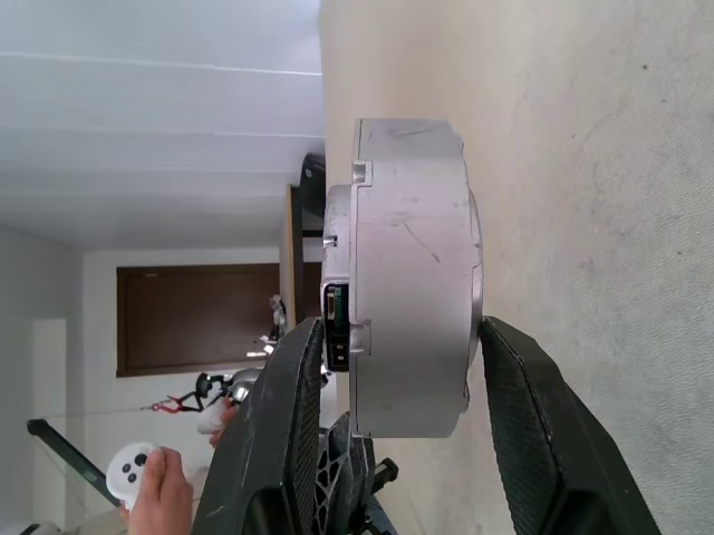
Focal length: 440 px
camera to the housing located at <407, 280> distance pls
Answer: Approximately 3.6 inches.
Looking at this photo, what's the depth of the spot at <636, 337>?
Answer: Approximately 5.9 inches.
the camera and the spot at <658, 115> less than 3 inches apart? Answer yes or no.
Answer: No.
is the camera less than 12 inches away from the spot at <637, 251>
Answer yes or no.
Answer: Yes.
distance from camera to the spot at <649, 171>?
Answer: Approximately 5.6 inches.
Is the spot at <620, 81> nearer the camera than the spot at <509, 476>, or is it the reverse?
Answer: The spot at <509, 476>.
